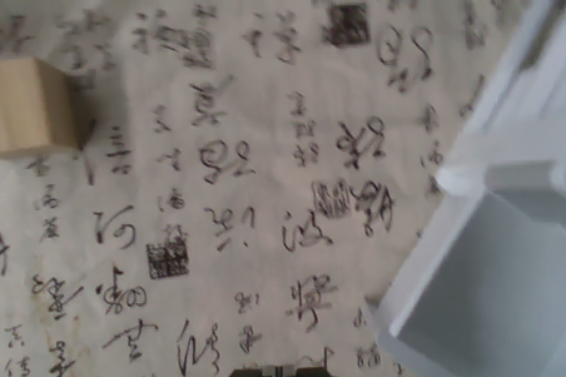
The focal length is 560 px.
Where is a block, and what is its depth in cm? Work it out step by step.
Pixel: (14, 102)
Endpoints: (7, 60), (20, 155)
Size in pixels = √((20 - 7)² + (155 - 60)²) = 96 px
Physical size ≈ 6.3 cm
Depth = focal length · physical size / size in pixels = 560 · 6.3 / 96 = 36.8 cm
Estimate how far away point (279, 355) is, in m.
0.45
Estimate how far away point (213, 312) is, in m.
0.45
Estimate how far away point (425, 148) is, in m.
0.44
